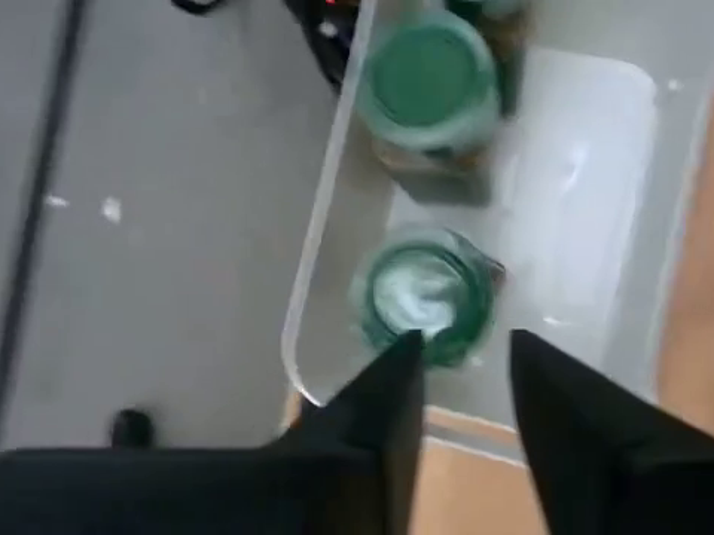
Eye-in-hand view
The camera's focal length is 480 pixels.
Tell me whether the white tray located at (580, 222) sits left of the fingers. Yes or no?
no
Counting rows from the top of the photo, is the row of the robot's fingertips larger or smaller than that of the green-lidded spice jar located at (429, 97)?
larger
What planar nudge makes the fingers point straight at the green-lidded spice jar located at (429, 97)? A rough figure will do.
left: 0.01 m, then up: 0.06 m
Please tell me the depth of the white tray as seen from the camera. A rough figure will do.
0.24 m
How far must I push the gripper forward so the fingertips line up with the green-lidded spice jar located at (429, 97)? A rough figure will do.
0.06 m
